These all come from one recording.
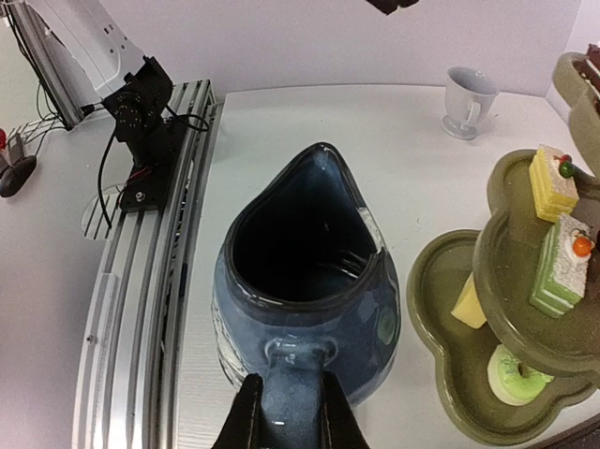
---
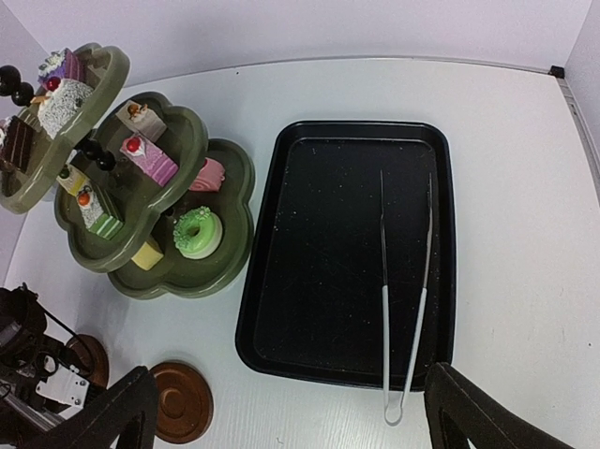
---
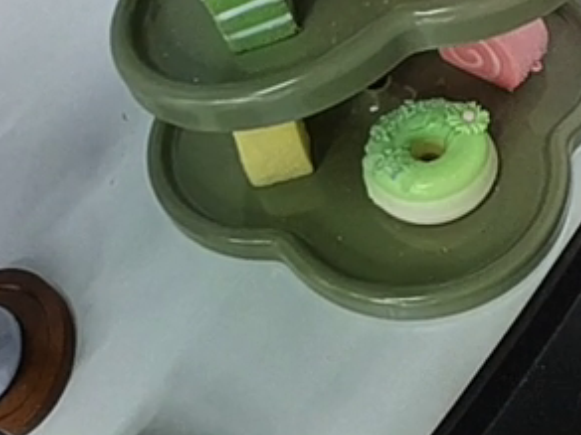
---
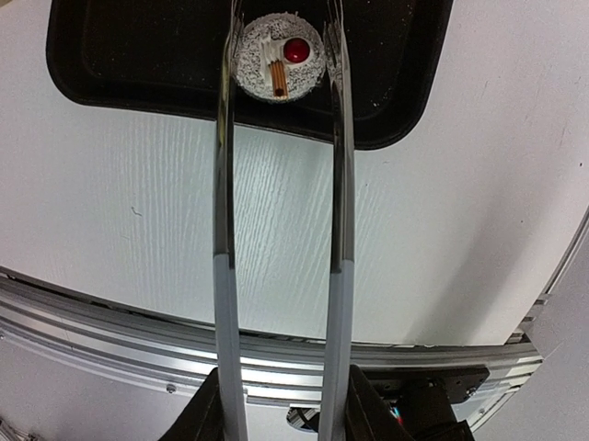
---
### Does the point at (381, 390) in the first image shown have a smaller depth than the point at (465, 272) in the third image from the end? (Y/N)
Y

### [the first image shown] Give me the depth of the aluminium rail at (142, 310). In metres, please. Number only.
0.320

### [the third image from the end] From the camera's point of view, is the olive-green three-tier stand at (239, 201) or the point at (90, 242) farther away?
olive-green three-tier stand at (239, 201)

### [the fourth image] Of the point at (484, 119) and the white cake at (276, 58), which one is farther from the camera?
point at (484, 119)

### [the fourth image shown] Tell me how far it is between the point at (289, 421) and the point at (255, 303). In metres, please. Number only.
0.194

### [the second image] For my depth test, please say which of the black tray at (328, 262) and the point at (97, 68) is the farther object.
black tray at (328, 262)

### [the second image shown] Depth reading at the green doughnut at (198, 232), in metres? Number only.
0.428

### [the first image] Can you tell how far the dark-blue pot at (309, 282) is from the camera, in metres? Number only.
0.153

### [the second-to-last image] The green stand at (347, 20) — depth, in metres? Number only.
0.251

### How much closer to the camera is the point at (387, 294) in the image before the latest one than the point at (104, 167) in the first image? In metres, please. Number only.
0.140

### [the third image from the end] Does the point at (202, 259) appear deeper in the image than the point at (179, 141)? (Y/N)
Y

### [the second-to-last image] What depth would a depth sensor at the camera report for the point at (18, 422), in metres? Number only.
0.344

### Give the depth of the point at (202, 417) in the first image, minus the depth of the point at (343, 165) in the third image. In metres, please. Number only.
-0.115

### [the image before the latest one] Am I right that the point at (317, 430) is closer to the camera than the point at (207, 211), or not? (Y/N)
Y

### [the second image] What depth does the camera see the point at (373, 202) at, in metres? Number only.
0.406

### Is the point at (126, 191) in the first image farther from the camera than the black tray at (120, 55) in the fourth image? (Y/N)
Y

